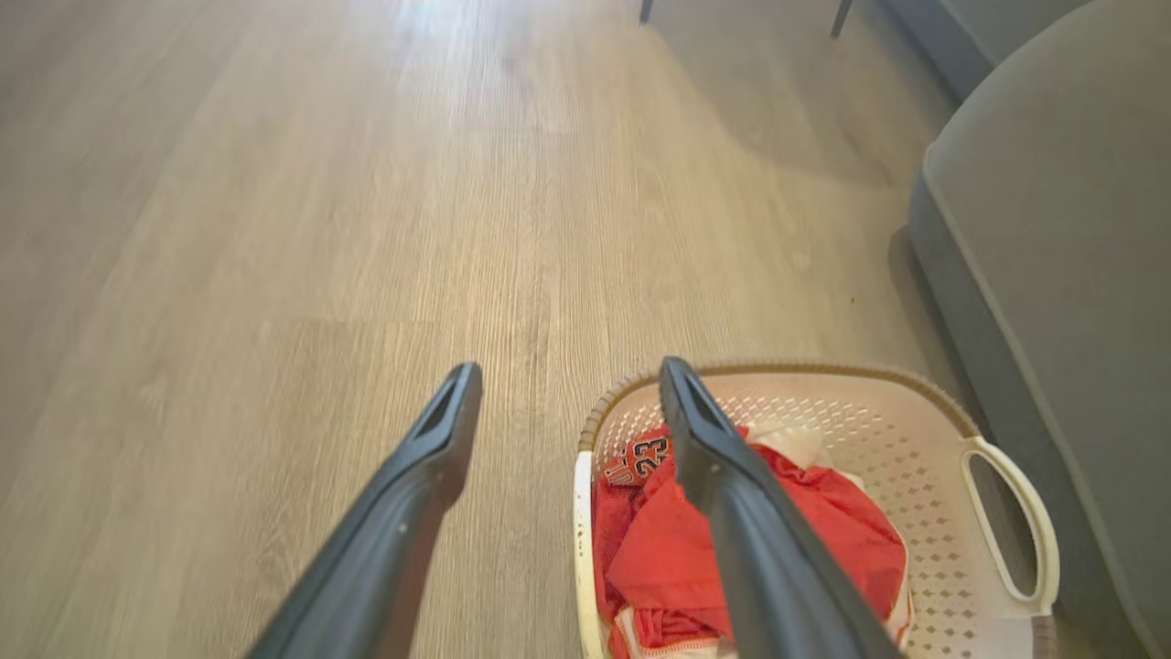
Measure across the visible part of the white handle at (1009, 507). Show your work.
Actual span ~ 11.1 cm
Edges: (983, 437), (1050, 613)
Span in the image = sqrt((1050 - 983)**2 + (613 - 437)**2) = 188 px
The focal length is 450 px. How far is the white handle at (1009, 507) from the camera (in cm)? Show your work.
Distance from the camera = focal length * actual span / span in the image = 450 * 11.1 / 188 = 26.6 cm
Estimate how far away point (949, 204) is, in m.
0.474
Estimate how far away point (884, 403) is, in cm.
34.3
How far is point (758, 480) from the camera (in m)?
0.069
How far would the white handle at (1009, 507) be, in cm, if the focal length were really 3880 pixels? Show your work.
Distance from the camera = focal length * actual span / span in the image = 3880 * 11.1 / 188 = 229.1 cm
